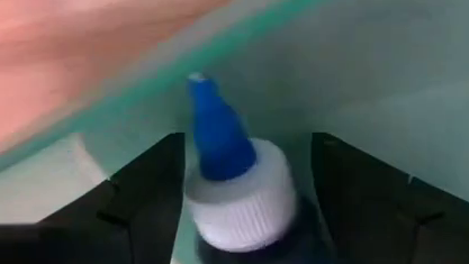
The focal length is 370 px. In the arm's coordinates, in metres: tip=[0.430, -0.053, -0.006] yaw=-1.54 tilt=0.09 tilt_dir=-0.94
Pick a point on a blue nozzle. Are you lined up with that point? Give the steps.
Blue nozzle: at (210, 134)
Spot straight below the gripper: (252, 146)
Gap right in the picture ≈ -0.014 m
Gap up in the picture ≈ 0.009 m
Picture right, in the arm's axes = (cos(yaw), sin(yaw)) = (cos(-1.54), sin(-1.54)) = (0.031, -1.000)
Picture up, in the arm's axes = (-sin(yaw), cos(yaw)) = (1.000, 0.031)
Move = gap right × picture right + gap up × picture up = -0.014 × (0.031, -1.000) + 0.009 × (1.000, 0.031) = (0.009, 0.014) m
Target = tip + move = (0.430, -0.053) + (0.009, 0.014) = (0.439, -0.039) m
Length of the move = √(0.009² + 0.014²) = 0.017 m
Lined up (within 0.02 m)? 0.017 < 0.02, so yes
